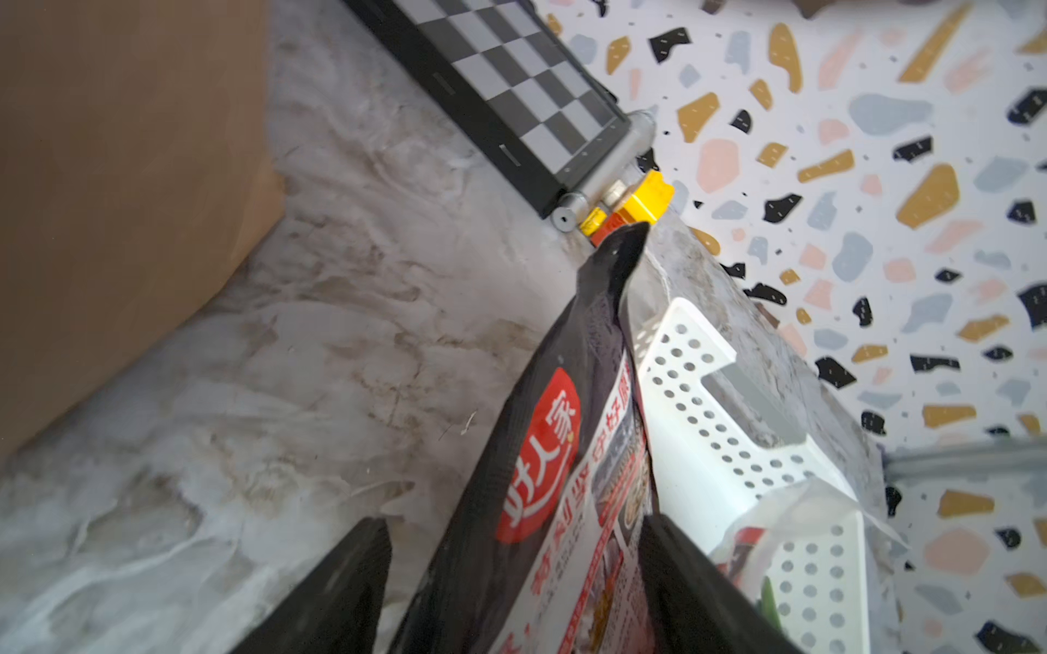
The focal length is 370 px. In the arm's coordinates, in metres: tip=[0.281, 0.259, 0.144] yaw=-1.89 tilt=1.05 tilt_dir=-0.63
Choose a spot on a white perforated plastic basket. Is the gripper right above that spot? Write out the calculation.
White perforated plastic basket: at (714, 471)
Where the gripper would land: (404, 538)
Offset right in the image ≈ 0.263 m
Offset up in the image ≈ 0.052 m
Image right, in the arm's axes = (cos(yaw), sin(yaw)) = (cos(-1.89), sin(-1.89)) = (-0.314, -0.949)
Image up, in the arm's axes = (-sin(yaw), cos(yaw)) = (0.949, -0.314)
Move = offset right * image right + offset up * image up = 0.263 * (-0.314, -0.949) + 0.052 * (0.949, -0.314) = (-0.033, -0.266) m
Target = tip + move = (0.281, 0.259) + (-0.033, -0.266) = (0.248, -0.007) m
Length of the move = sqrt((-0.033)^2 + (-0.266)^2) = 0.268 m
Lined up (within 0.02 m)? 0.268 >= 0.02, so no
